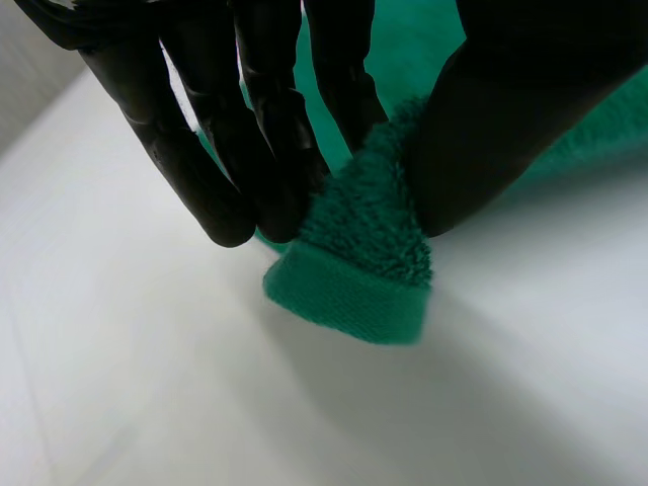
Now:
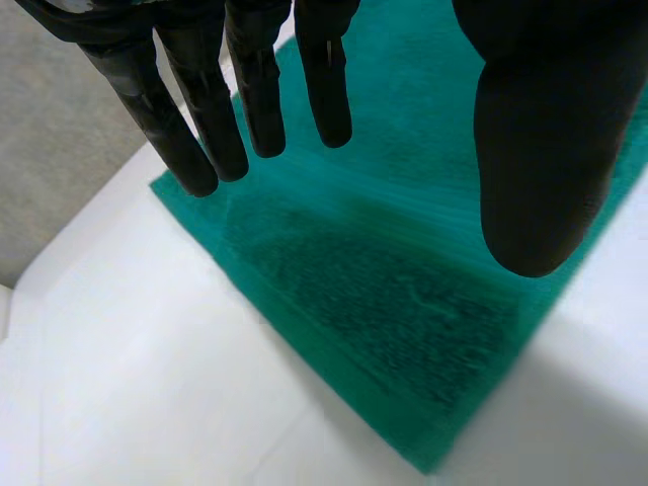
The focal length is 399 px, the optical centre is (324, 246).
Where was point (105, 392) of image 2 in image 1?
[76, 306]
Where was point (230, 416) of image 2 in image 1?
[185, 315]
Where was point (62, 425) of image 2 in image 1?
[39, 333]
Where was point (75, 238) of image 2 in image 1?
[16, 172]
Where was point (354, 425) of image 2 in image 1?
[274, 314]
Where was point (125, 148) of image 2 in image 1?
[59, 81]
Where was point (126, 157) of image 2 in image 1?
[61, 90]
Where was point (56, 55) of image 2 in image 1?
out of view
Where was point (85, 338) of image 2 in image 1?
[48, 265]
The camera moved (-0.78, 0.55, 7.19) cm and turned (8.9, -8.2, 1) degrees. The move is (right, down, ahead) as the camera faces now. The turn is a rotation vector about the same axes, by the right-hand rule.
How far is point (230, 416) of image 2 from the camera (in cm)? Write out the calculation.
In image 1: (185, 315)
Lens distortion: small
With the camera's turn undone = (185, 315) rotated by (-8.9, 8.2, -1) degrees = (244, 379)
Shift in y = 379 - 416 = -37 px
Pixels from centre = 379 - 246 = 133 px
Depth = (focal length · move down - pixels from centre · move ahead) / shift = (399 · 0.55 - 133 · 7.19) / (-37) = (219.45 - 956.27) / (-37) = -736.82 / (-37) = 19.9 cm
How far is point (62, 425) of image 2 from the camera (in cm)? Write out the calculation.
In image 1: (39, 333)
Lens distortion: small
With the camera's turn undone = (39, 333) rotated by (-8.9, 8.2, -1) degrees = (109, 394)
Shift in x = 109 - 62 = 47 px
Pixels from centre = 109 - 324 = -215 px
Depth = (focal length · move right - pixels from centre · move ahead) / shift = (399 · (-0.78) - (-215) · 7.19) / 47 = (-311.22 - (-1545.85)) / 47 = 1234.63 / 47 = 26.3 cm
